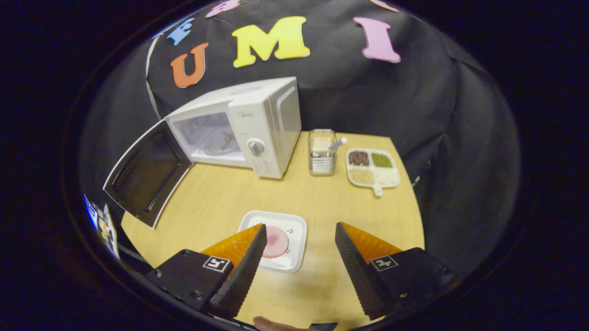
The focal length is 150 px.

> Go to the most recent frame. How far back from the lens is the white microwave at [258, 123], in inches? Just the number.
10.1
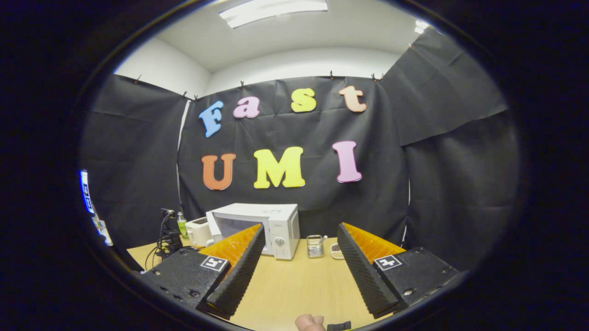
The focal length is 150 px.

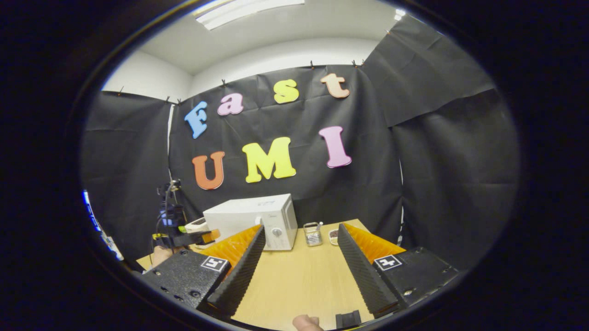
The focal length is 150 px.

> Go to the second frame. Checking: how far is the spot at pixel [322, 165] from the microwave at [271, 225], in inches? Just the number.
21.6
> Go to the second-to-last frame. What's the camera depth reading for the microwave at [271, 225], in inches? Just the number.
21.0
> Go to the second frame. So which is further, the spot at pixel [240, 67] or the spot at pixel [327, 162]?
spot at pixel [240, 67]
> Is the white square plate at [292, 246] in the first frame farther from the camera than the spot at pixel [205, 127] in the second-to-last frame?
No.
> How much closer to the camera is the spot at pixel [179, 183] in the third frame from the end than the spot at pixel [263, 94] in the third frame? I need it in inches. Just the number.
21.5
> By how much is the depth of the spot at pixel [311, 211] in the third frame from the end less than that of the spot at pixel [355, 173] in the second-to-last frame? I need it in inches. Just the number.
21.3
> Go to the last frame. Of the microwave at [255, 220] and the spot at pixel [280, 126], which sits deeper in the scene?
spot at pixel [280, 126]
